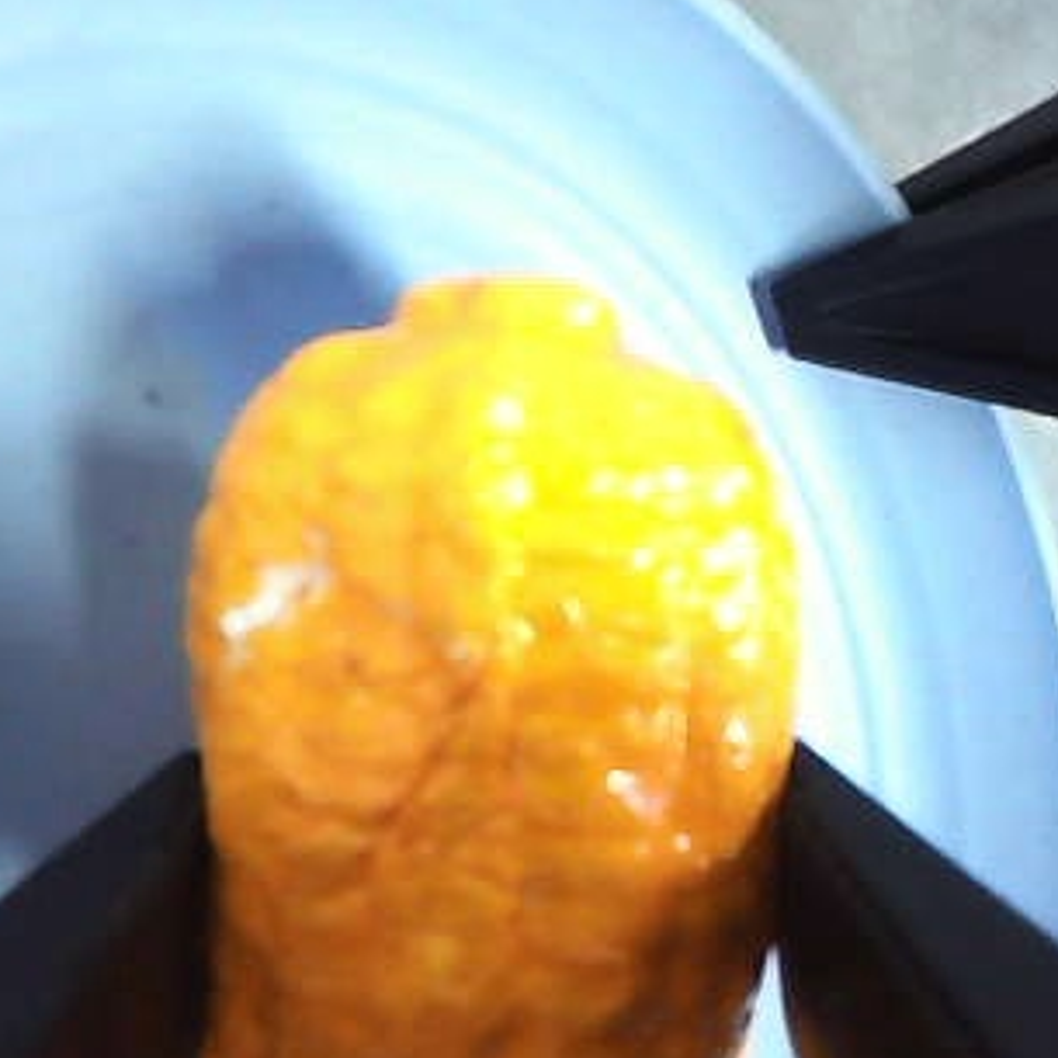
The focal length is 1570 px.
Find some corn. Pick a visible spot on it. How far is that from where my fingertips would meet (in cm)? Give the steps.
Where the fingertips would meet: at (507, 789), depth ≈ 12.3 cm
Corn: at (487, 726), depth ≈ 9.5 cm
Ahead = object depth − fingertip depth = 9.5 − 12.3 = -2.8 cm
Right of the fingertips ≈ -0.1 cm
Down from the fingertips ≈ -1.1 cm
Straight-line distance = √(ahead² + right² + down²) = √((-2.8)² + (-0.1)² + (-1.1)²) = 3.0 cm
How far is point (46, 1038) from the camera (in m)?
0.084
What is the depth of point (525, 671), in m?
0.095
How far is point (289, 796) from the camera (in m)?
0.097
